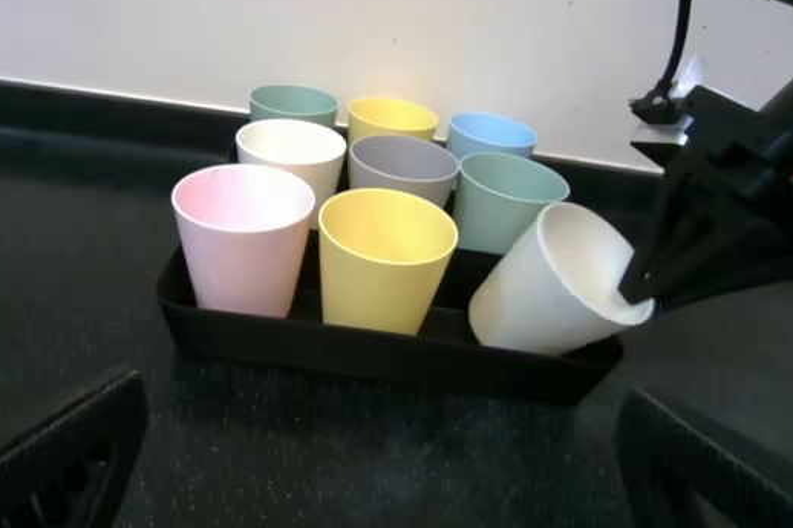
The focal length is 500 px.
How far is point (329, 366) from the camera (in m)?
0.289
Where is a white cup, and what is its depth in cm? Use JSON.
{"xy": [547, 306], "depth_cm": 25.8}
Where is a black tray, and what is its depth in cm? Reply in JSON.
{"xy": [438, 358], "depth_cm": 27.7}
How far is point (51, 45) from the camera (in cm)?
49.1
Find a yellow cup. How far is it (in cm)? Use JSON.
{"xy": [388, 242], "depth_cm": 32.3}
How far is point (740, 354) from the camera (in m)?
0.371
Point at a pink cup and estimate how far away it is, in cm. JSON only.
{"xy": [241, 204], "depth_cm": 31.0}
